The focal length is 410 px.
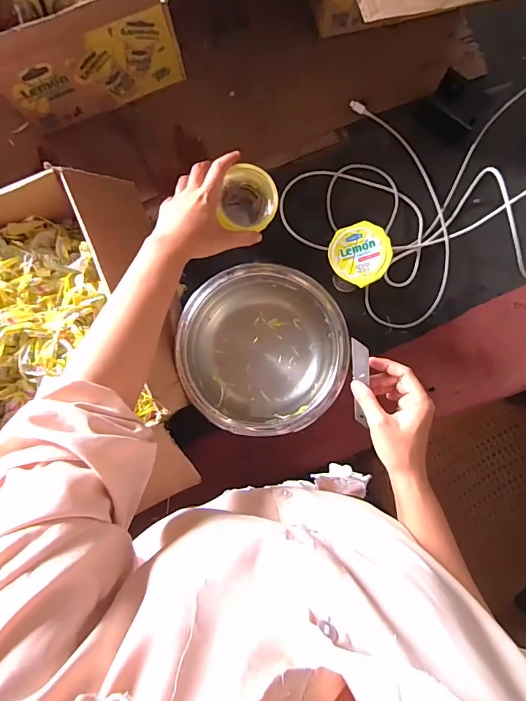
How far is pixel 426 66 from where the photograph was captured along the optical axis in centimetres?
62.4

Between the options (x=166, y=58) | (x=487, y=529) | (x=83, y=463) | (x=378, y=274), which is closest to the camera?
(x=83, y=463)

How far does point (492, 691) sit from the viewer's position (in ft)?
0.73

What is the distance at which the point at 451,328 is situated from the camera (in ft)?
2.02

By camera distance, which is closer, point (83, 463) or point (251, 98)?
point (83, 463)

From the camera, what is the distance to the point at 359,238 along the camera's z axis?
0.51 metres

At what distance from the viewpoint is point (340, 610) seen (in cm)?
24.5

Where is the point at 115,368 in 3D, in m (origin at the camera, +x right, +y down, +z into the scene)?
(-0.125, 0.015, 0.347)

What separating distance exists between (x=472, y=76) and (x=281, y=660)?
765 mm

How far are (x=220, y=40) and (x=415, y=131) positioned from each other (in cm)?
33.1

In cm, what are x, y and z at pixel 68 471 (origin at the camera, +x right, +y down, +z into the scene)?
(-12.6, 7.8, 26.6)

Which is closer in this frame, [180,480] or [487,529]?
[180,480]

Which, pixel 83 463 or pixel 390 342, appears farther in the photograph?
pixel 390 342

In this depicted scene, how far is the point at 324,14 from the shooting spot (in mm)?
604

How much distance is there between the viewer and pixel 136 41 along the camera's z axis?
54.2cm

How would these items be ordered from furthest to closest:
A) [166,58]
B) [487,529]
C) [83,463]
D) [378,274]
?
1. [487,529]
2. [166,58]
3. [378,274]
4. [83,463]

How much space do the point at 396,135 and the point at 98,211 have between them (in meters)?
0.45

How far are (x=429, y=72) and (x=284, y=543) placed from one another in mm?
692

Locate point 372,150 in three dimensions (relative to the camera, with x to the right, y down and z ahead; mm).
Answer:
(168, -305, 628)

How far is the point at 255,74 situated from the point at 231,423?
20.75 inches

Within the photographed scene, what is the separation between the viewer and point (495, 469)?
1030 mm

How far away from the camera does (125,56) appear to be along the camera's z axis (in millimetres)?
554

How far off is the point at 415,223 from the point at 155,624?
23.64 inches
